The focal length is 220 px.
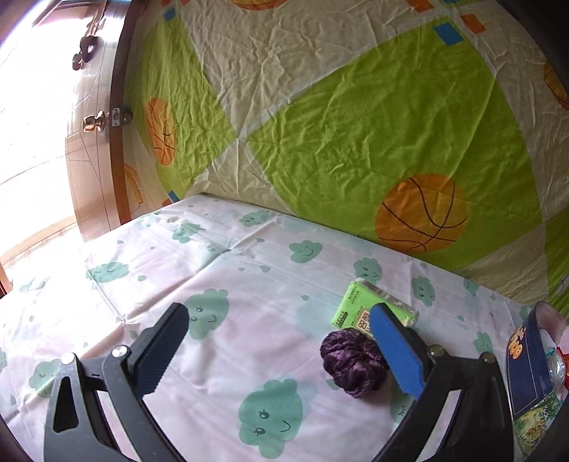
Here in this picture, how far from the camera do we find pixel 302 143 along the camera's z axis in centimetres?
30.0

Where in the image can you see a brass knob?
(94, 122)

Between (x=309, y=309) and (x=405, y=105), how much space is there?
28.4cm

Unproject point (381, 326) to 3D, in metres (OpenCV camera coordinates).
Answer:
(0.051, 0.042, 0.094)

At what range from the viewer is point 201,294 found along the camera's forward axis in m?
0.217

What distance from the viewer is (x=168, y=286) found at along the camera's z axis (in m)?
0.219

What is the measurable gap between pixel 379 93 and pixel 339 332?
0.946 feet

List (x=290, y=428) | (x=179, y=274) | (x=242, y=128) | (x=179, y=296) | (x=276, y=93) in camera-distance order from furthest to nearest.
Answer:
(x=242, y=128) > (x=276, y=93) > (x=179, y=274) > (x=179, y=296) > (x=290, y=428)

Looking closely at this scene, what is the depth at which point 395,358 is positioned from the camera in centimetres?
7.5

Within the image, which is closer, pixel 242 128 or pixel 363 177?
pixel 363 177

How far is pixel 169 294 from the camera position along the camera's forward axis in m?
0.210

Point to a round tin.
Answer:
(526,366)

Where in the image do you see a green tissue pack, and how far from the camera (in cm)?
(358, 305), 17.5 cm

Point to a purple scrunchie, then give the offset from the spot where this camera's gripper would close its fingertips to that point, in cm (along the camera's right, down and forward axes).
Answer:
(352, 366), offset (5.3, 5.3, 0.0)

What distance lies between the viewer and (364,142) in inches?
10.17

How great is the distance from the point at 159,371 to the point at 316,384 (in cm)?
12.5

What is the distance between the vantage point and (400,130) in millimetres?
226

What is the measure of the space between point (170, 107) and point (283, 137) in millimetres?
285

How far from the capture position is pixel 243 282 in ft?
0.797

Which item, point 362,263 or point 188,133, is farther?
point 188,133

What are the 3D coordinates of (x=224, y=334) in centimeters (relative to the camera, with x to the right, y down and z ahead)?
(-4.8, 8.2, 17.9)
